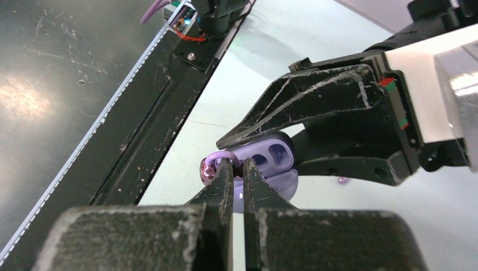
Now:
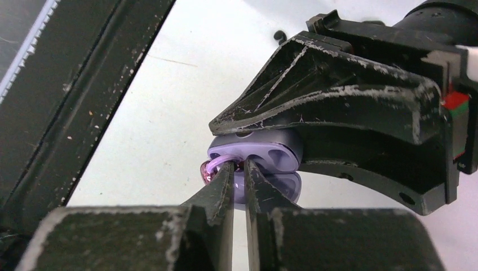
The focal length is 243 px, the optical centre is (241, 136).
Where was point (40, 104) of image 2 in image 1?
[102, 162]
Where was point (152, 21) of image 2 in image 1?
[191, 94]
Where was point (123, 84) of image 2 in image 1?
[167, 143]
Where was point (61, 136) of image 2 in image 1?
[113, 189]
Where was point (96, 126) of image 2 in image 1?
[142, 180]
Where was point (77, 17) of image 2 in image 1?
[137, 96]
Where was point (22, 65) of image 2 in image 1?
[94, 132]
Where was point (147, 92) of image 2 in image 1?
[186, 150]
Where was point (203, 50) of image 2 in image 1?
[232, 114]
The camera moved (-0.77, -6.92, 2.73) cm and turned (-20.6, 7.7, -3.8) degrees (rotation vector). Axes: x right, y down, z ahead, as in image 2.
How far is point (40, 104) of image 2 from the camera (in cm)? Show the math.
Same point in image 1: (102, 162)
Lens distortion: small
With the camera's turn undone = (102, 162) rotated by (20.6, -7.7, 3.8) degrees = (50, 59)
Shift in y = 59 - 104 = -45 px
Pixels from centre = 59 - 136 = -77 px
Depth = (focal length * move down - pixels from centre * move ahead) / shift = (243 * (-6.92) - (-77) * 2.73) / (-45) = (-1681.56 - (-210.21)) / (-45) = -1471.35 / (-45) = 32.7 cm
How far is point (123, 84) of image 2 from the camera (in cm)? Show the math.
Same point in image 1: (167, 143)
Lens distortion: small
With the camera's turn undone = (167, 143) rotated by (20.6, -7.7, 3.8) degrees = (126, 43)
Shift in y = 43 - 84 = -41 px
Pixels from centre = 43 - 136 = -93 px
Depth = (focal length * move down - pixels from centre * move ahead) / shift = (243 * (-6.92) - (-93) * 2.73) / (-41) = (-1681.56 - (-253.89)) / (-41) = -1427.67 / (-41) = 34.8 cm
